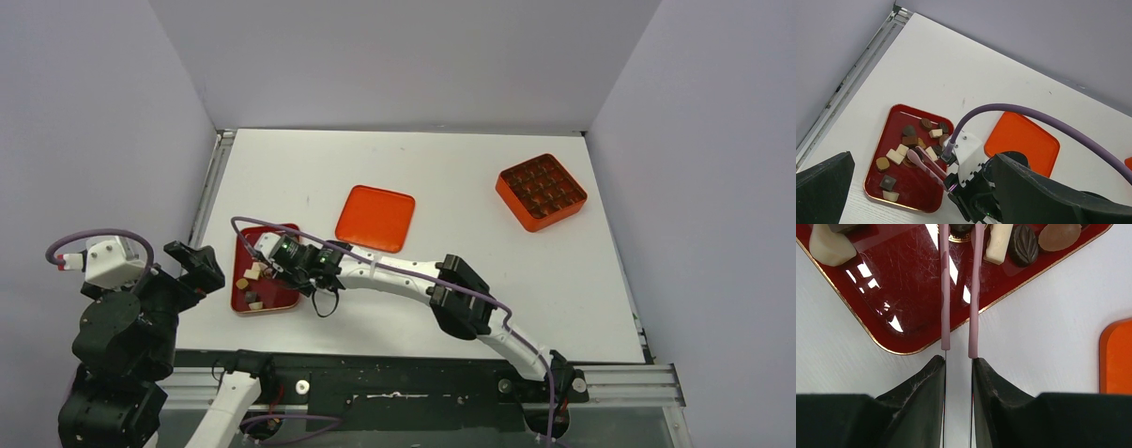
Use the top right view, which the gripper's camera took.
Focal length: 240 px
1. What forward distance along the tool axis separates the fingertips from the tray @ 914,189, in millimetres? Leave out the unit.
148
2. Measure the sideways offset of the tray @ 914,189 from the jaws. Measure in millimetres. Leave out the unit. Use signs: + is right.
-33
